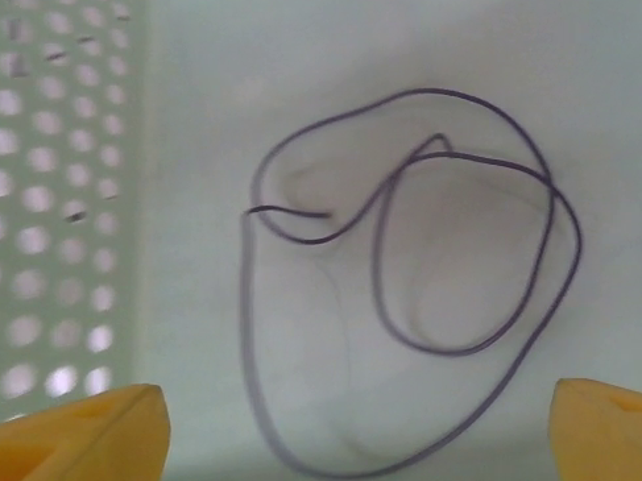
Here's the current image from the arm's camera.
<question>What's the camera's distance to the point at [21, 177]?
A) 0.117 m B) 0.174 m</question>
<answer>B)</answer>
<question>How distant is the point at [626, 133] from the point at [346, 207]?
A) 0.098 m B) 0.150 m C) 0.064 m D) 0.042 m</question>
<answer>A)</answer>
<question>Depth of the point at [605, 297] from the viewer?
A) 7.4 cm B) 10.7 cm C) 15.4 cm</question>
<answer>C)</answer>
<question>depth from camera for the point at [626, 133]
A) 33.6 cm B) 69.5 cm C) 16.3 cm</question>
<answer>C)</answer>
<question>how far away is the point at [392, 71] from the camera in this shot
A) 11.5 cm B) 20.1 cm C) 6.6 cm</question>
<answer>B)</answer>
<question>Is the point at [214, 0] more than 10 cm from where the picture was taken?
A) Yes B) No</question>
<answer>A)</answer>
